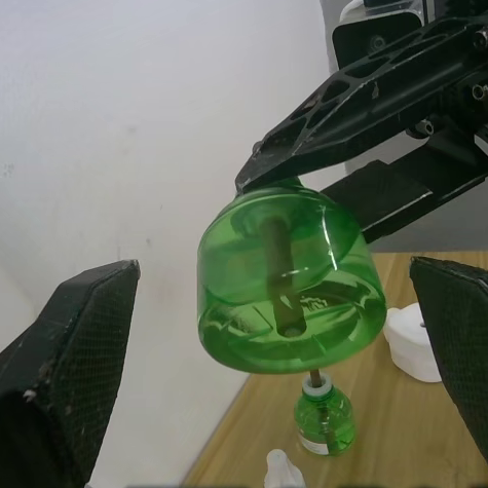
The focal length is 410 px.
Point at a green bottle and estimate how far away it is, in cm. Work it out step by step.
Location: (323, 410)
Edge pixels: (295, 420), (350, 409)
Size in pixels = √((350 - 295)² + (420 - 409)²) = 56 px
Real size ≈ 4.1 cm
Depth = focal length · real size / size in pixels = 410 · 4.1 / 56 = 30.0 cm
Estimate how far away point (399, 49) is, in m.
0.11
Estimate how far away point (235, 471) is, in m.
0.31
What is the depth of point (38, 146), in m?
0.23
